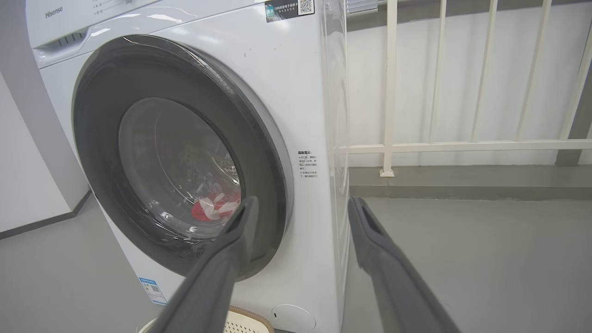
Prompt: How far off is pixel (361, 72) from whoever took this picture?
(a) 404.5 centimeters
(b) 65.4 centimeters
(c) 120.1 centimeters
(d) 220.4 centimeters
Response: (c)

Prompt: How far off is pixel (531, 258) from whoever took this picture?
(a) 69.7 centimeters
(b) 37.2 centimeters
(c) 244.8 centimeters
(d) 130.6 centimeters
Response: (a)

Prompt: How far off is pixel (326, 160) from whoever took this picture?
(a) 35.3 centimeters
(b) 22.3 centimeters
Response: (a)

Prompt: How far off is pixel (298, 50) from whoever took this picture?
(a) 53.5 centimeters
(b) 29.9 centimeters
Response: (b)

